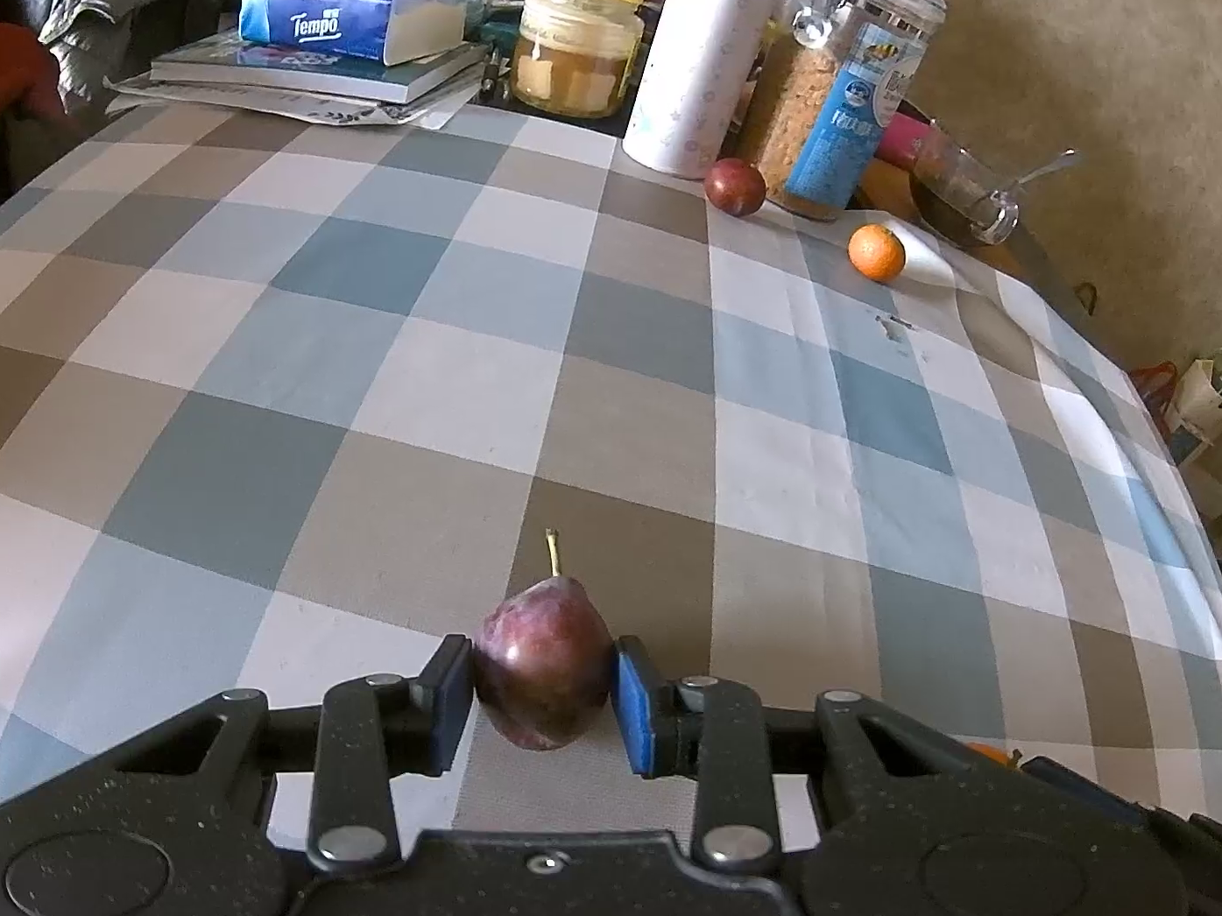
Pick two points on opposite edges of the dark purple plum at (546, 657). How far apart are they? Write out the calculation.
True size ≈ 3.5 cm
Endpoints: (496, 728), (588, 599)
Size in pixels = √((588 - 496)² + (728 - 599)²) = 158 px
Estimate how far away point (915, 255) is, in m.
0.378
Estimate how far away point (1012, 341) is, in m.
0.354
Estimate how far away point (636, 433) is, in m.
0.233
